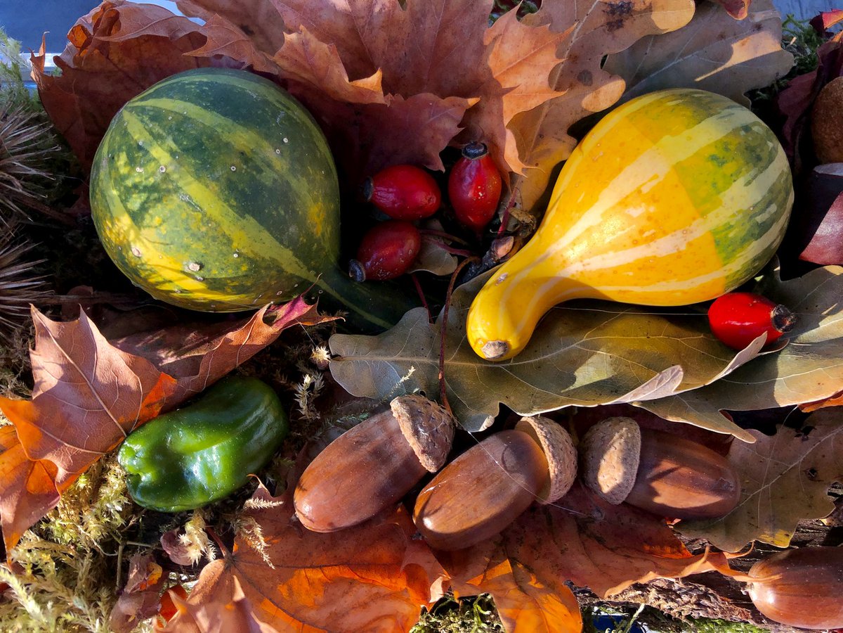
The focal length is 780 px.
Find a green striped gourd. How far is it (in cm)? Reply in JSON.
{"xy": [224, 197], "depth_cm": 16.8}
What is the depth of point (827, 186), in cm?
18.7
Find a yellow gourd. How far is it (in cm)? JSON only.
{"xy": [645, 215], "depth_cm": 17.0}
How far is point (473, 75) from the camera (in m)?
0.188
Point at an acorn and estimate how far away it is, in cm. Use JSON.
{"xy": [496, 484], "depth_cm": 18.4}
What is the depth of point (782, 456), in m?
0.200
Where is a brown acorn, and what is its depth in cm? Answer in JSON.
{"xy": [657, 471], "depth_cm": 19.2}
